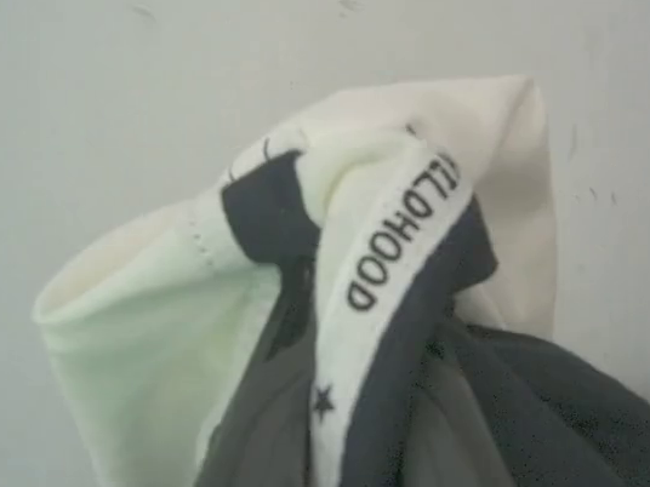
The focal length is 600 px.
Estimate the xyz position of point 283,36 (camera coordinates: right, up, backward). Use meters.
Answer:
(-0.026, 0.124, -0.351)

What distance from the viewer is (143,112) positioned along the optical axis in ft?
1.215

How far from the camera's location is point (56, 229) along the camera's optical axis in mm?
415

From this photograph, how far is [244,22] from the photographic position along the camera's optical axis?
34.3 cm

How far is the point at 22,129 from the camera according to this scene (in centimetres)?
36.9

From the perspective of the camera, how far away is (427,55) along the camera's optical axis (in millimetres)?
366

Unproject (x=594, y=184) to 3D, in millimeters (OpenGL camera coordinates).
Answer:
(208, 45, -445)

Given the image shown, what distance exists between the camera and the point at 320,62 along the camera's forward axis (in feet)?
1.191

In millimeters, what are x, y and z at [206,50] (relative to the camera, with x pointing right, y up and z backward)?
(-70, 115, -351)

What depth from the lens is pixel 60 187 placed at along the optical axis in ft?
1.297

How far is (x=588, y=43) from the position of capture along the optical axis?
14.65 inches

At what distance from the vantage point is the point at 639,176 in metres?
0.445
